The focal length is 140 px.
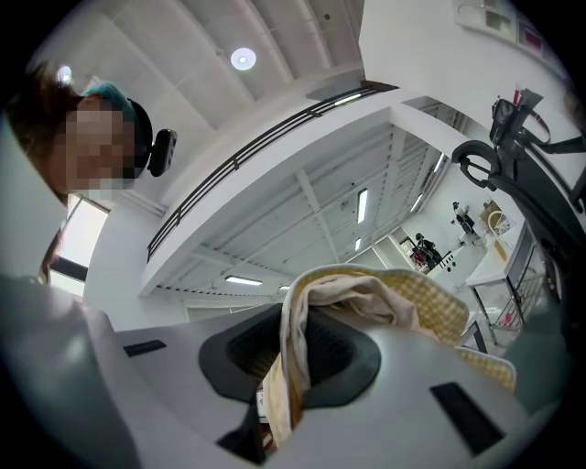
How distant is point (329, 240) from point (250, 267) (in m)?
2.086

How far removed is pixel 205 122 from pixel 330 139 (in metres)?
3.009

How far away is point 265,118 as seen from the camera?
8.736 feet

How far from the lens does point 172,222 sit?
2.254 metres

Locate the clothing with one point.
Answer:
(367, 302)

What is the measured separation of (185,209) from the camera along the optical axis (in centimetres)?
221.0

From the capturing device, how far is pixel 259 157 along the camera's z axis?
1473 millimetres

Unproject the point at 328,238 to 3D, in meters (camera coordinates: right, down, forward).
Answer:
(0.857, 0.080, 3.427)

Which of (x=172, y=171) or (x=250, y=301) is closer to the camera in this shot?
(x=172, y=171)

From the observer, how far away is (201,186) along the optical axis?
2.181 meters

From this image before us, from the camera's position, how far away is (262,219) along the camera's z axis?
218.8 centimetres

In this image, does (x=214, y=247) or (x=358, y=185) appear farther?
(x=358, y=185)

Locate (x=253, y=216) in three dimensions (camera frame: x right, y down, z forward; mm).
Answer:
(-636, -292, 2082)

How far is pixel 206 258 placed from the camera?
2.061m

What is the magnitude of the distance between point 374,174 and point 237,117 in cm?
328.5

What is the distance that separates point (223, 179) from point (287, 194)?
3.521 ft

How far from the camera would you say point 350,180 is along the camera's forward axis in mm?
2334

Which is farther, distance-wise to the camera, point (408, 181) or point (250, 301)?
point (250, 301)
